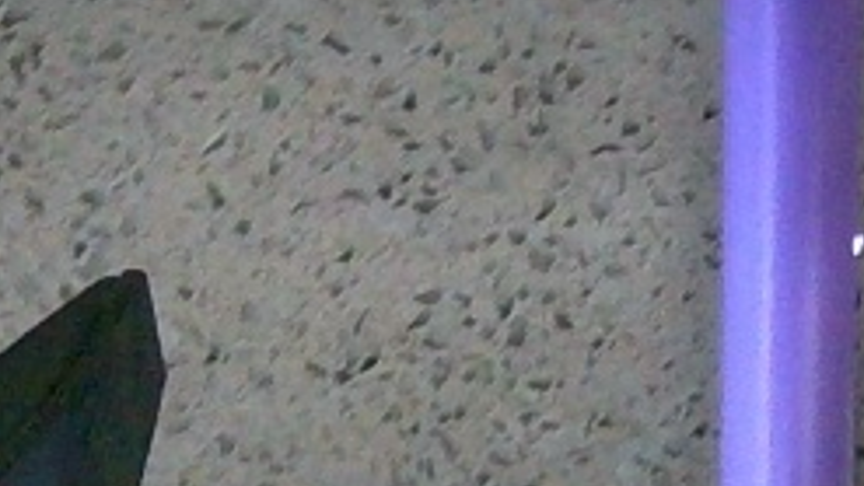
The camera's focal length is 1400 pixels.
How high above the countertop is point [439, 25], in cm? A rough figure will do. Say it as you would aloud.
Zero centimetres.
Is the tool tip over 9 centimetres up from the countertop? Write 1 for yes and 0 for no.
0.
